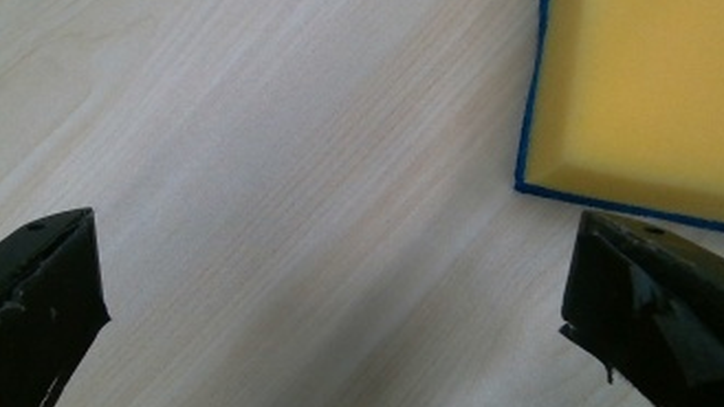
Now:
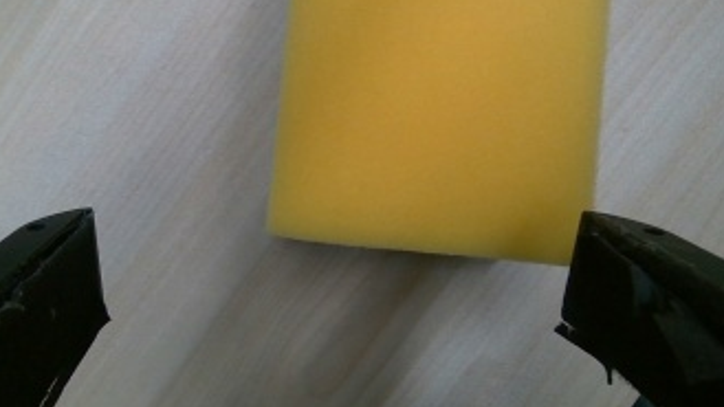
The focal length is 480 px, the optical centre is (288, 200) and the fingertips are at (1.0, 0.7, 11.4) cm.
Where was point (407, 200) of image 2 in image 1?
[702, 145]
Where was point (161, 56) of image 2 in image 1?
[412, 31]
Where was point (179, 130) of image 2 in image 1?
[424, 95]
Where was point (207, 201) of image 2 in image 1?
[448, 158]
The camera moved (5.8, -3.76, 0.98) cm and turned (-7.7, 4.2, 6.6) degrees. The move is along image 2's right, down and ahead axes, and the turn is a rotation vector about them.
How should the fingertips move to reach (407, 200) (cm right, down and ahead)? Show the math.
Match in image 1: (702, 145)
Lens distortion: small
Corrected for the turn = (702, 145) rotated by (7.7, -4.2, -6.6) degrees = (643, 39)
Parallax in x = 643 - 407 = 236 px
Pixels from centre = 643 - 288 = 355 px
Depth = (focal length · move right - pixels from centre · move ahead) / parallax = (480 · 5.8 - 355 · 0.98) / 236 = (2784 - 347.9) / 236 = 2436.1 / 236 = 10.3 cm
Right of the camera = (x - centre x) · depth / focal length = (407 - 288) · 10.3 / 480 = 2.6 cm
Down from the camera = (y - centre y) · depth / focal length = (200 - 200) · 10.3 / 480 = 0.0 cm
Offset = (right, down, depth) - fingertips = (2.6, 0.0, 10.3) - (1.0, 0.7, 11.4) = (1.6, -0.7, -1.1) cm
Between the fingers? maybe
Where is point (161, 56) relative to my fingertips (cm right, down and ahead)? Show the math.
Match in image 1: (412, 31)
Lens distortion: small
Corrected for the turn = (412, 31) rotated by (7.7, -4.2, -6.6) degrees = (357, -54)
Parallax in x = 357 - 161 = 196 px
Pixels from centre = 357 - 288 = 69 px
Depth = (focal length · move right - pixels from centre · move ahead) / parallax = (480 · 5.8 - 69 · 0.98) / 196 = (2784 - 67.62) / 196 = 2716.38 / 196 = 13.9 cm
Right of the camera = (x - centre x) · depth / focal length = (161 - 288) · 13.9 / 480 = -3.7 cm
Down from the camera = (y - centre y) · depth / focal length = (56 - 200) · 13.9 / 480 = -4.2 cm
Offset = (right, down, depth) - fingertips = (-3.7, -4.2, 13.9) - (1.0, 0.7, 11.4) = (-4.7, -4.9, 2.5) cm
Between the fingers? no
